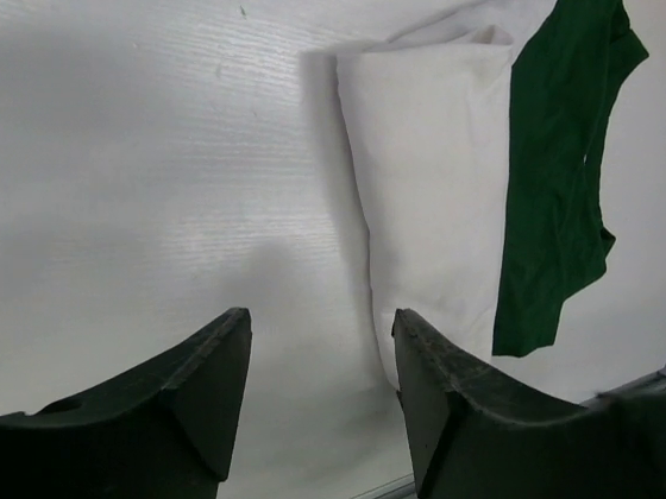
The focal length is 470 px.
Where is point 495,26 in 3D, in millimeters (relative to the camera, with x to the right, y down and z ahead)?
(90, -124, 259)

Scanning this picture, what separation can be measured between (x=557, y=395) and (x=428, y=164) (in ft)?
0.659

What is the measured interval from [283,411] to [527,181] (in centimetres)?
24.2

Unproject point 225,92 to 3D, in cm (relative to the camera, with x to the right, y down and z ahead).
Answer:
(-5.0, -7.3, 21.8)

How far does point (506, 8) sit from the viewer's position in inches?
11.10

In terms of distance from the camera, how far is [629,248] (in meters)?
0.495

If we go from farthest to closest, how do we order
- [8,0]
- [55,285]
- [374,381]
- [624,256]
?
[624,256] → [374,381] → [55,285] → [8,0]

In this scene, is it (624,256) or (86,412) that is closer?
(86,412)

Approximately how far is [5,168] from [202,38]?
3.77 inches

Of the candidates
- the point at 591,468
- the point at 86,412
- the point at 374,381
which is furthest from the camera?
the point at 374,381

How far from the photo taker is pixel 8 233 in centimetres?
18.9

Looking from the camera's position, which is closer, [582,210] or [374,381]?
[374,381]

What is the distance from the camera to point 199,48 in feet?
0.675

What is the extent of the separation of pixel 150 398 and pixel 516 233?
315mm

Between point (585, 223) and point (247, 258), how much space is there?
1.029ft

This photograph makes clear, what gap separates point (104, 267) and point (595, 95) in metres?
0.359

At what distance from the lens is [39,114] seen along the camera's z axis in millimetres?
183

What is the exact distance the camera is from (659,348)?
65.3cm

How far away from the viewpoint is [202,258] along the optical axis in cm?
23.8

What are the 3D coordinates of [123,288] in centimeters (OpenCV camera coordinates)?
(-10.0, 1.8, 22.1)

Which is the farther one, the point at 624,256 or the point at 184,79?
the point at 624,256

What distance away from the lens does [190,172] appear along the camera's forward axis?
8.71 inches

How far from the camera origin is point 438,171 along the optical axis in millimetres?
267
